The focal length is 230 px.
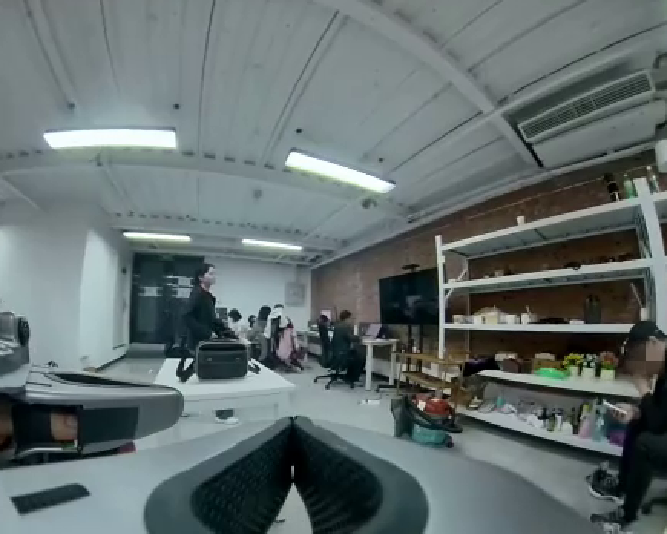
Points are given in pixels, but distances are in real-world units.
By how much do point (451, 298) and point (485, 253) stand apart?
2.282ft

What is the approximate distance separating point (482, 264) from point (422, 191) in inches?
51.28

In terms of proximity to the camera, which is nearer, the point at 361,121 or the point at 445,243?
the point at 361,121

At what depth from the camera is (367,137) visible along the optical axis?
2.308 metres

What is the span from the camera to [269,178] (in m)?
2.683

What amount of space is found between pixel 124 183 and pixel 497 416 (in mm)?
5122

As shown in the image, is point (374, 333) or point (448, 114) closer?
point (448, 114)

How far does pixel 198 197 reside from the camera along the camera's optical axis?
3177 mm

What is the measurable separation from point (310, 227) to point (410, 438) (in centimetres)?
389.7

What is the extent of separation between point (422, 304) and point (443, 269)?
23.40 inches

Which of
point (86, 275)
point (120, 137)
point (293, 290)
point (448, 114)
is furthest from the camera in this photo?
point (293, 290)

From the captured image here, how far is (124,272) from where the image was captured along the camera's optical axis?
3893 millimetres

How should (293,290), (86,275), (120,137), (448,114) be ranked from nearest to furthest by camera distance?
(120,137), (448,114), (86,275), (293,290)

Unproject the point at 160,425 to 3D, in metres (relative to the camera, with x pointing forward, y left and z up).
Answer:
(0.098, 0.106, -0.097)

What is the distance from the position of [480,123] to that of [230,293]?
211.02 inches

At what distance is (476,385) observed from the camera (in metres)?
2.104

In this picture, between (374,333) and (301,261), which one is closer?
(374,333)

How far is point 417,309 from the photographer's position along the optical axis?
2.993 meters

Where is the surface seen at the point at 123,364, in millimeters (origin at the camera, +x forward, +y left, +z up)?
(3014, 3915, -1710)

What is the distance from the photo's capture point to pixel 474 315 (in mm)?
2206

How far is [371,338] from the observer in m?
3.605

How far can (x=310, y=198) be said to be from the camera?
3.541 meters

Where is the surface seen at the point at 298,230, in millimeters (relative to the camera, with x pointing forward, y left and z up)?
(4790, 716, 757)
